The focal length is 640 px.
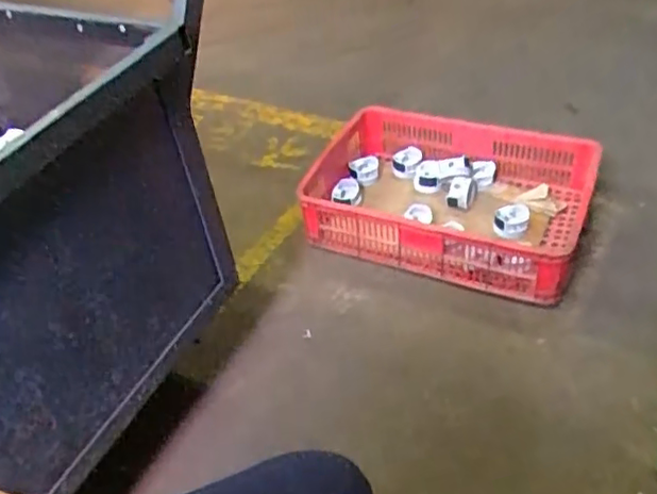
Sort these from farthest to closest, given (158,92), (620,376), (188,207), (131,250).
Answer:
(620,376), (188,207), (131,250), (158,92)

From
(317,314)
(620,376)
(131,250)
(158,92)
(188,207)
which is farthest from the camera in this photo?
(317,314)

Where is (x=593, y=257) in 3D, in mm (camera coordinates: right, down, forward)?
(603, 23, 1451)

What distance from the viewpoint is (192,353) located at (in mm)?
1289

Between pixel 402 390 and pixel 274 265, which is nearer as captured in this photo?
pixel 402 390

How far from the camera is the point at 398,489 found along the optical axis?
1.055 meters

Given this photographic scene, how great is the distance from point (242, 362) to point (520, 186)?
2.693ft

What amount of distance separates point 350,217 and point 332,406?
1.433 feet

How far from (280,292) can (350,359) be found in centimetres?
23.5

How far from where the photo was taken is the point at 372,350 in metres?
1.276

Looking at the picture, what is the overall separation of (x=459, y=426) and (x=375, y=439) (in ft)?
0.482

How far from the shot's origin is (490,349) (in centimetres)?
128.4

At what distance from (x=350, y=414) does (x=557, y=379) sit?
39.5 centimetres

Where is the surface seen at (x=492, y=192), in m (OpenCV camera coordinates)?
(0.412, -0.137, 1.599)

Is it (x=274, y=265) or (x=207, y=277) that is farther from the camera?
(x=274, y=265)

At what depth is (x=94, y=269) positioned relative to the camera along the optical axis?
82.6cm

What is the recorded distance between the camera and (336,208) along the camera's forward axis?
1.439m

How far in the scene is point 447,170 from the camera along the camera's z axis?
1.569 m

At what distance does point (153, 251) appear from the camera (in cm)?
97.2

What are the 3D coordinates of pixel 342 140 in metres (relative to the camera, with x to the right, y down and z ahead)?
(0.039, -0.287, 1.712)

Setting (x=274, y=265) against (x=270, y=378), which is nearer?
(x=270, y=378)

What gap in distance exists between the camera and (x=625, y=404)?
116.2 centimetres

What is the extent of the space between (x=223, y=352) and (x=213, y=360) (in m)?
0.034
